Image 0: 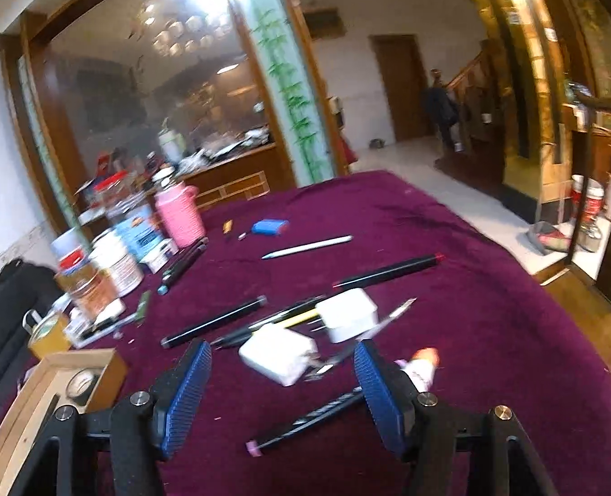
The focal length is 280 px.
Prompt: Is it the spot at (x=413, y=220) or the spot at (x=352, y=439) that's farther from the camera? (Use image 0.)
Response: the spot at (x=413, y=220)

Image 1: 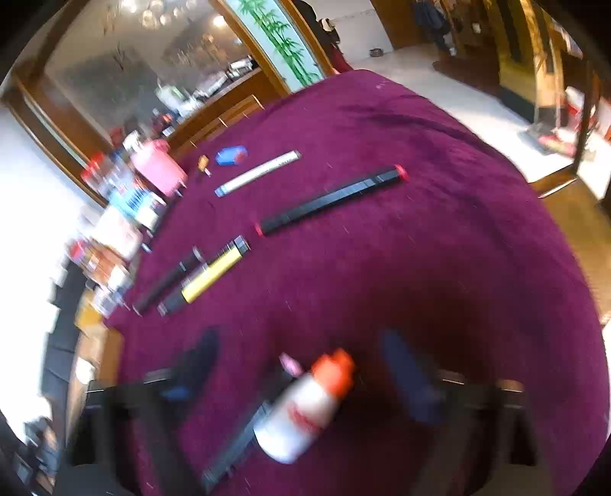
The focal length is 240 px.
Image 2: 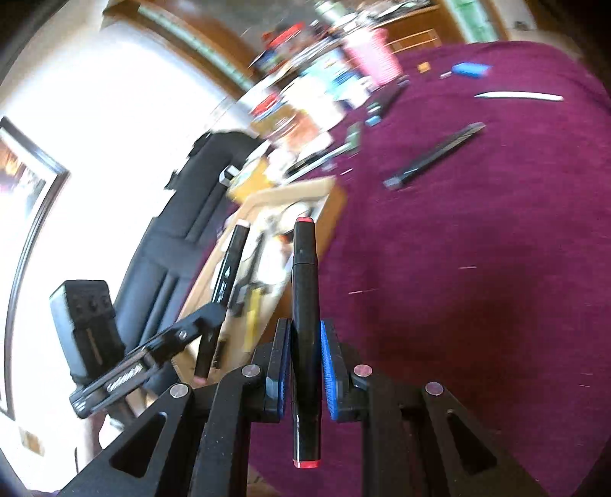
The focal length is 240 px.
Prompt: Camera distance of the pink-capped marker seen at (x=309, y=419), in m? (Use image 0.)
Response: about 0.190 m

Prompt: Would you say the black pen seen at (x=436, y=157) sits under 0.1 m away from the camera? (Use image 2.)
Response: no

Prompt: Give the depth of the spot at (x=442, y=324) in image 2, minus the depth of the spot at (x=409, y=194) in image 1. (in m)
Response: -0.029 m

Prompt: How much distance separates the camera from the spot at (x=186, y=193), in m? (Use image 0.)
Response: about 0.584 m

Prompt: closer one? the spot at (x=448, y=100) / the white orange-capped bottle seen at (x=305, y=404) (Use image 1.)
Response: the white orange-capped bottle seen at (x=305, y=404)

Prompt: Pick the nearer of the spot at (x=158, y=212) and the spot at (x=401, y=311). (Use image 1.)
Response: the spot at (x=401, y=311)

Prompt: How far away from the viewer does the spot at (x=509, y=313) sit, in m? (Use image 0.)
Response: about 0.234 m

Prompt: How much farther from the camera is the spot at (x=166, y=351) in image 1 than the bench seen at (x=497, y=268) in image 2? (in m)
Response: 0.088 m

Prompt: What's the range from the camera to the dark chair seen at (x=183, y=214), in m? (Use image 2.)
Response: about 1.217 m

